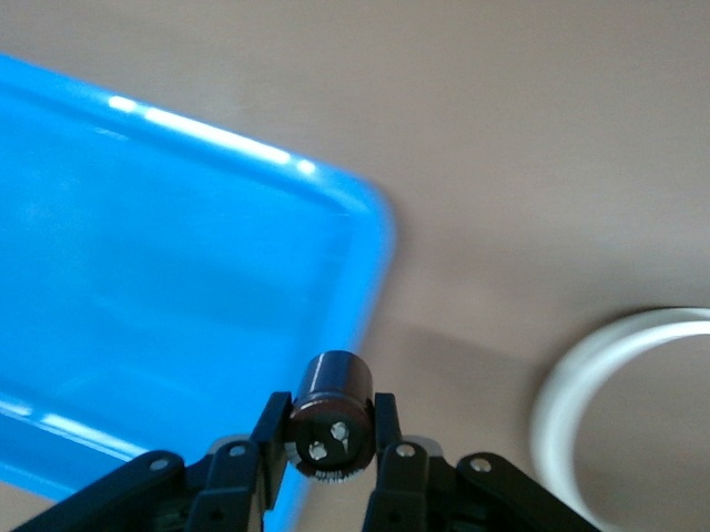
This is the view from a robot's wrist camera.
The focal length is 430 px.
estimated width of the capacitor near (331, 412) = 2.7 centimeters.
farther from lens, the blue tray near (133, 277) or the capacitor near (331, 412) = The blue tray.
